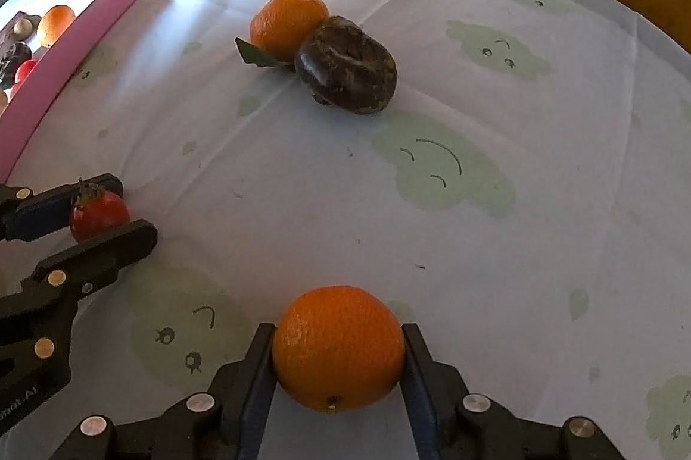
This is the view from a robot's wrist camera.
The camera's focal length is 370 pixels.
Question: narrower than 0.02 m, the orange at x=336, y=342?
Answer: no

Question: Does the orange at x=336, y=342 or the small red tomato at x=98, y=210 sit farther from the camera?
Answer: small red tomato

Question: How far is the dark fruit at x=346, y=68 from me, looking through this camera (m)? A rough figure will do. Leave out the unit.
Answer: 0.14

